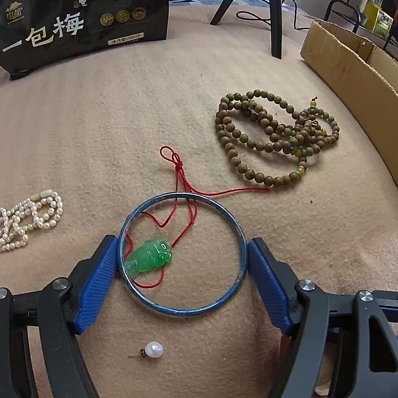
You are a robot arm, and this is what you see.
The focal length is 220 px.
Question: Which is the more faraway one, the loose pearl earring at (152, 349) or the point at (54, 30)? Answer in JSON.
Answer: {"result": "point at (54, 30)"}

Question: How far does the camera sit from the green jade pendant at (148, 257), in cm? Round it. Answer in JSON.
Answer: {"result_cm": 11}

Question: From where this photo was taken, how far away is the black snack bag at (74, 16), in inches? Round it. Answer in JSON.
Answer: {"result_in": 6}

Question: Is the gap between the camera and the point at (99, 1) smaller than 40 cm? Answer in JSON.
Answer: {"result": true}

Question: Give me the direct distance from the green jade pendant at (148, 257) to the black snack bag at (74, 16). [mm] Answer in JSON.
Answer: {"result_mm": 274}

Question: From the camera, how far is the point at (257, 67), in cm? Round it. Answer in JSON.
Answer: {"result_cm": 22}

